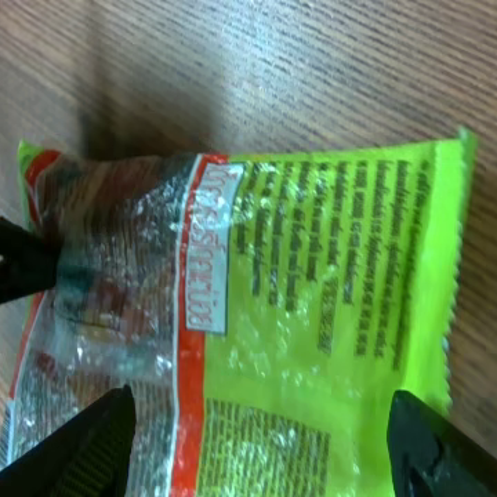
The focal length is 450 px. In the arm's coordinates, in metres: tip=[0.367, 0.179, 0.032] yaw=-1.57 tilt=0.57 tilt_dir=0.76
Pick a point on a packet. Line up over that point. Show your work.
Packet: pixel (251, 297)
Going straight down, the gripper lands at: (296, 379)
Gap right in the image ≈ -0.013 m
Gap up in the image ≈ 0.020 m
Image right, in the arm's axes = (cos(yaw), sin(yaw)) = (cos(-1.57), sin(-1.57)) = (0.001, -1.000)
Image up, in the arm's axes = (-sin(yaw), cos(yaw)) = (1.000, 0.001)
Move = gap right · image right + gap up · image up = -0.013 · (0.001, -1.000) + 0.020 · (1.000, 0.001) = (0.020, 0.013) m
New position = tip + move = (0.367, 0.179) + (0.020, 0.013) = (0.387, 0.192) m
Length of the move = √(0.020² + 0.013²) = 0.024 m
Lined up before moving (within 0.02 m)? 0.024 ≥ 0.02, so no
